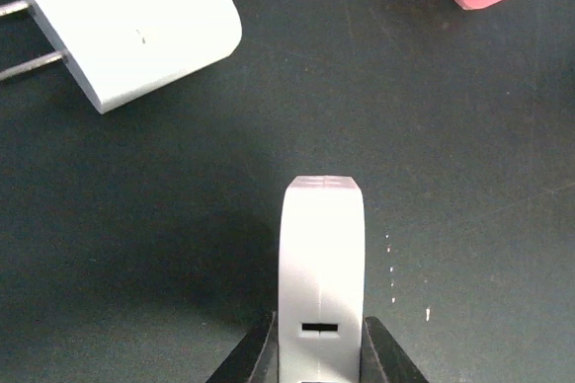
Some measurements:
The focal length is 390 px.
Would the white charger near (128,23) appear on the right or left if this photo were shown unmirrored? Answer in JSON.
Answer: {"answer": "left"}
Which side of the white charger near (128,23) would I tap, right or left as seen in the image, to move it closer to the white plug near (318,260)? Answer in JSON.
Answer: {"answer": "left"}
